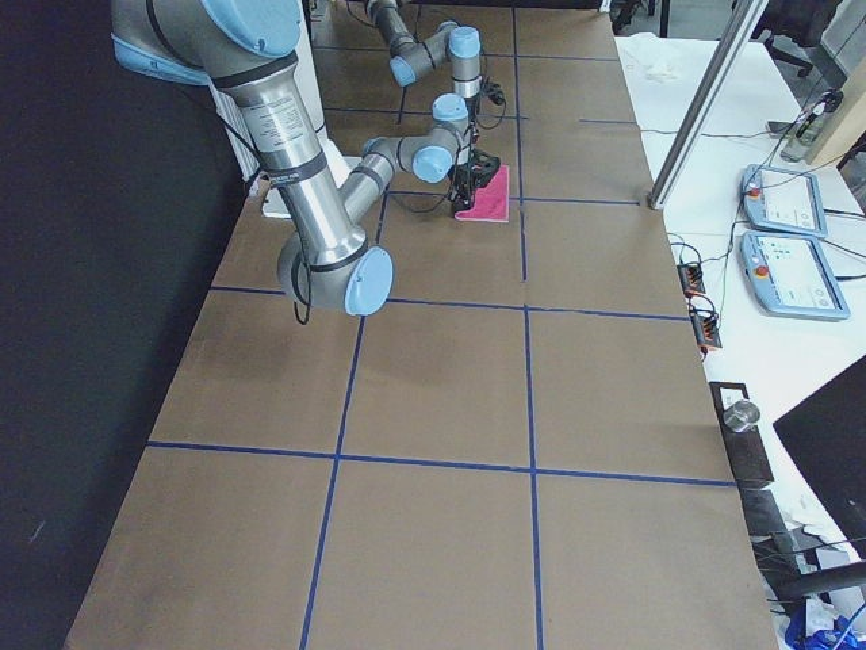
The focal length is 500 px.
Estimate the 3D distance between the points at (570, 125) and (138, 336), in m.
1.435
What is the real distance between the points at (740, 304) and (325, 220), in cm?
119.0
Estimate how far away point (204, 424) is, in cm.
106.3
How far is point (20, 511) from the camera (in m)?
0.835
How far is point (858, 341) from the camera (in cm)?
131.1
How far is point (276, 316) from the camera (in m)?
1.229
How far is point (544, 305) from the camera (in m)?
1.249
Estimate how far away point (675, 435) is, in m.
1.053
